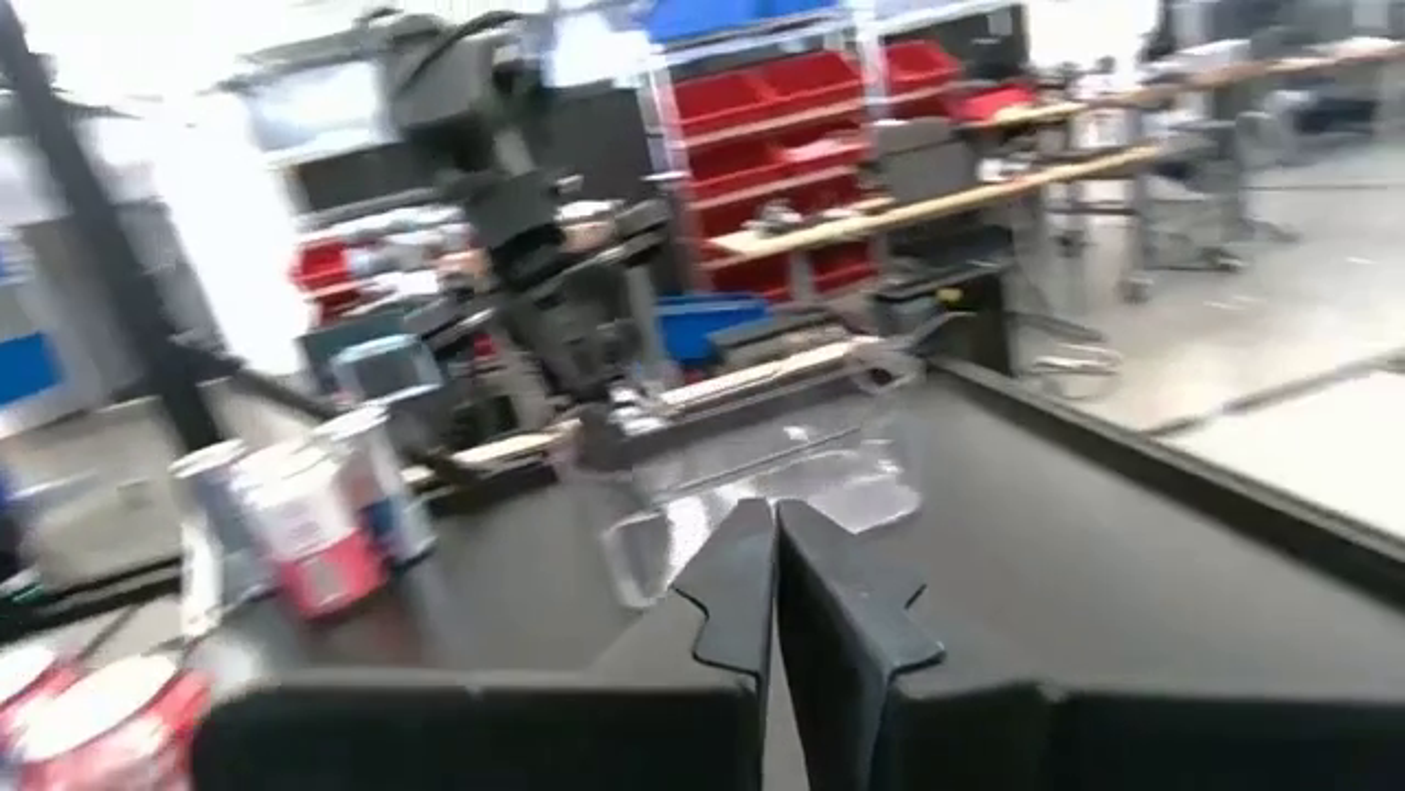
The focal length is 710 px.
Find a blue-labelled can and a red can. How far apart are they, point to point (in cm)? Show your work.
Blue-labelled can: at (354, 431), depth: about 59.3 cm
Red can: at (104, 739), depth: about 27.1 cm
Difference in the image plane: about 12.2 cm
Depth difference = 59.3 - 27.1 = 32.2 cm
Total distance = sqrt(difference in the image plane^2 + depth difference^2) = sqrt(12.2^2 + 32.2^2) = 34.4 cm
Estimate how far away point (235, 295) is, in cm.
333.2
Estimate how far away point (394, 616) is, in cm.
55.2
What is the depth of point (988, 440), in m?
0.59
